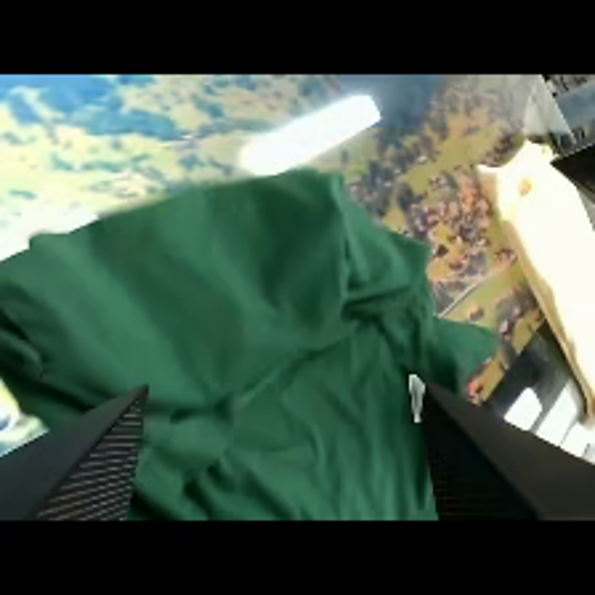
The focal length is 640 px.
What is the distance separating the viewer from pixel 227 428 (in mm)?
478

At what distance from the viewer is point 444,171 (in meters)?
0.77

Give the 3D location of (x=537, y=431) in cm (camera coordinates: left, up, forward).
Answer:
(-31.1, -14.8, 76.3)

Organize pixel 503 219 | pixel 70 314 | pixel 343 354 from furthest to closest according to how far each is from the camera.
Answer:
pixel 503 219 > pixel 343 354 > pixel 70 314

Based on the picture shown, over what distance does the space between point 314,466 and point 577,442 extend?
44.6 cm

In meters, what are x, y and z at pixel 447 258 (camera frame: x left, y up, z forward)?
(-0.195, 0.056, 0.733)

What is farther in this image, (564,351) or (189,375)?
(564,351)

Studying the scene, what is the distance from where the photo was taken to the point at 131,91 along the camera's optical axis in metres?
0.53

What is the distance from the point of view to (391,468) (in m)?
0.59

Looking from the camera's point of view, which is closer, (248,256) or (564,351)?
(248,256)

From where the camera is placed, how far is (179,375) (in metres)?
0.46

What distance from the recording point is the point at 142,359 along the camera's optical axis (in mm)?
437

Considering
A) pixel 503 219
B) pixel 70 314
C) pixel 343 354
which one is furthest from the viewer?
pixel 503 219

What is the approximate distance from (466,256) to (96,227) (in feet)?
1.52

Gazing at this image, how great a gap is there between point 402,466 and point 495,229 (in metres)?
0.36

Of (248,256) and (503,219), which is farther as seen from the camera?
(503,219)

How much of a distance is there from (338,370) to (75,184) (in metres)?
0.28

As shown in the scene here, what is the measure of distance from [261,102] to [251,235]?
0.16 meters

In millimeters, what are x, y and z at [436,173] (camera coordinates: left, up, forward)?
(-190, 160, 761)

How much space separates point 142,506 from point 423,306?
361 millimetres

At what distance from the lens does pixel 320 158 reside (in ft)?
2.11

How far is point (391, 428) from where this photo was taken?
60.5cm

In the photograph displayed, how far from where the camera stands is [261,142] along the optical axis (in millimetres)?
600
